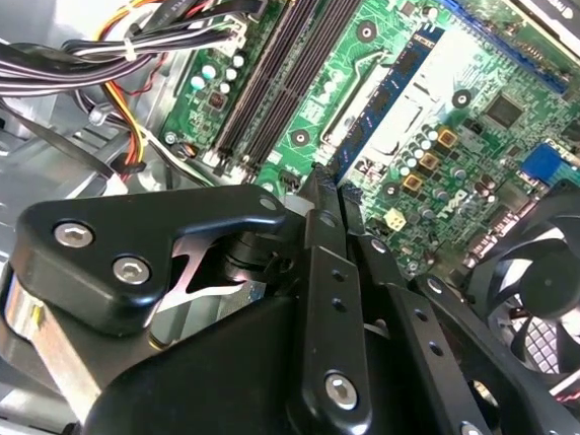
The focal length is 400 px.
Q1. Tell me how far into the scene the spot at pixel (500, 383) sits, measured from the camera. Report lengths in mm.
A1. Its depth is about 92 mm.

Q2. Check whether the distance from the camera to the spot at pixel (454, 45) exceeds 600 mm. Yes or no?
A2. No

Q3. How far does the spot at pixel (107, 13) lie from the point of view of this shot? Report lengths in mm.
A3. Estimated at 247 mm.

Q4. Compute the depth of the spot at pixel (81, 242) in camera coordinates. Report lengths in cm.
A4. It's 7.2 cm away.

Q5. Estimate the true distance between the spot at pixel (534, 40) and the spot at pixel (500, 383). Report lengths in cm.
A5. It comes to 16.3 cm.

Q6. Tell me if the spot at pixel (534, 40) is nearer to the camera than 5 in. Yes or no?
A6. No

